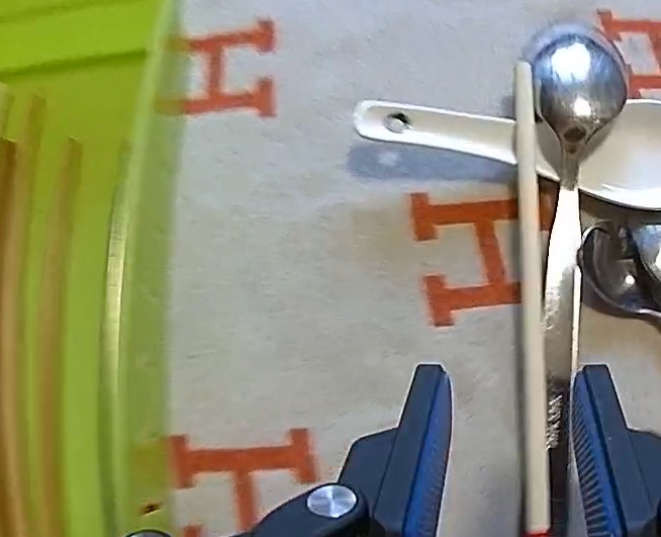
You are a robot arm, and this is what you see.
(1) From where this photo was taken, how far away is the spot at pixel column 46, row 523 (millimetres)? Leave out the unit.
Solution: 179
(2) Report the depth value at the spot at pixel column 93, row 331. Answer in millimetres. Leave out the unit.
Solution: 197
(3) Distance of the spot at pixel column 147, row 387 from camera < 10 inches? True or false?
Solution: True.
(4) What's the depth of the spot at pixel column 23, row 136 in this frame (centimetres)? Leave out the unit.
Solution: 22.0
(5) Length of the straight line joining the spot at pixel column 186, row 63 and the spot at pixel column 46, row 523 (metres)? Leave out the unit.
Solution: 0.169
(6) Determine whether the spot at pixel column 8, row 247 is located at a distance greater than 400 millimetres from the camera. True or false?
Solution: False.
